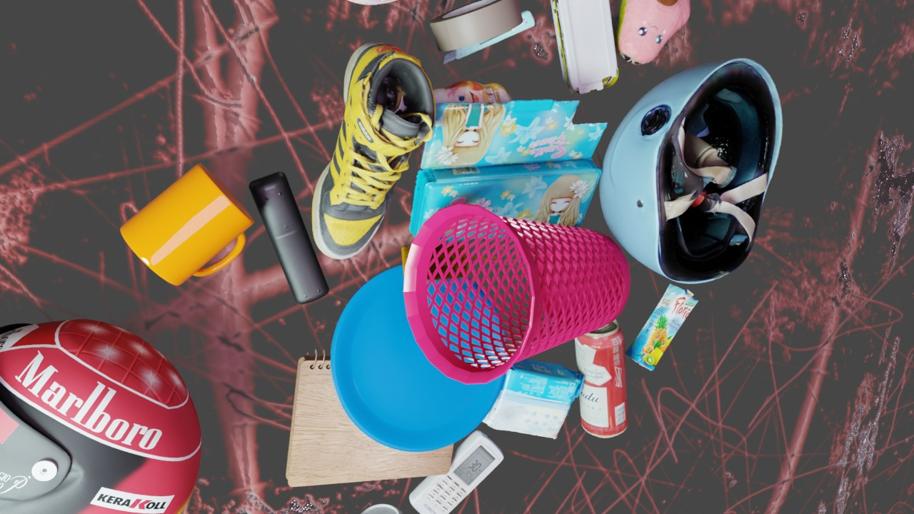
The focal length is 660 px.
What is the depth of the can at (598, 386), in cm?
91.8
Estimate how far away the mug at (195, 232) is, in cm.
65.7
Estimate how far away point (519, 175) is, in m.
0.73
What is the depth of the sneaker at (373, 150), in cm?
67.3
